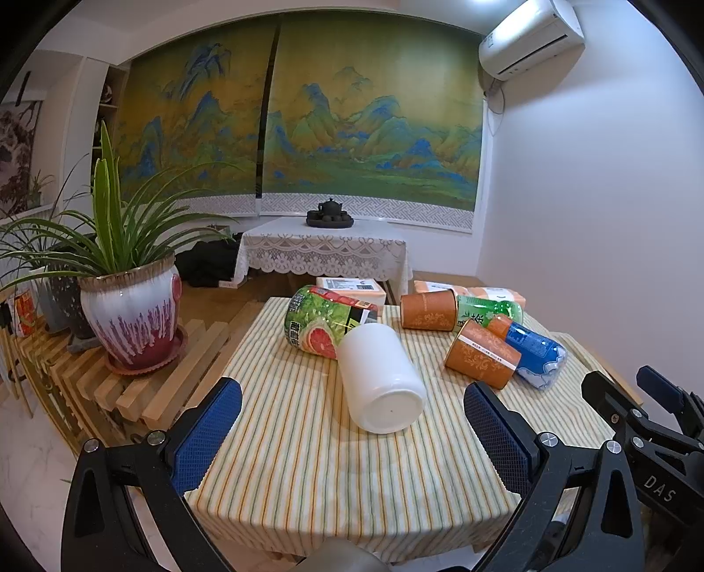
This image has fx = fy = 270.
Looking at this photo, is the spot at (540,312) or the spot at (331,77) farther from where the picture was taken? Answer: The spot at (331,77).
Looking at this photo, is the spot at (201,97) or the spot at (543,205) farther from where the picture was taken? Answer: The spot at (201,97).
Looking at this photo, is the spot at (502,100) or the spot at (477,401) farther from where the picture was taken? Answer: The spot at (502,100).
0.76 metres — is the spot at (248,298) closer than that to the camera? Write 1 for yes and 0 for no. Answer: 0
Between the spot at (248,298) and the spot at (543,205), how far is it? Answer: 1.57 metres.
